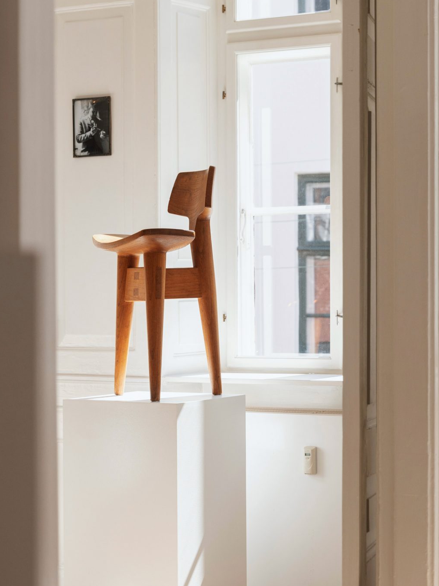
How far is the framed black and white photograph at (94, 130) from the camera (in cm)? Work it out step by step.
Edges: (91, 97), (92, 156)
Real span ≈ 25.1 cm
Span in pixels = √((92 − 91)² + (156 − 97)²) = 59 px
Focal length ≈ 960 px
Depth = focal length × real span ÷ span in pixels = 960 × 25.1 ÷ 59 = 408.4 cm
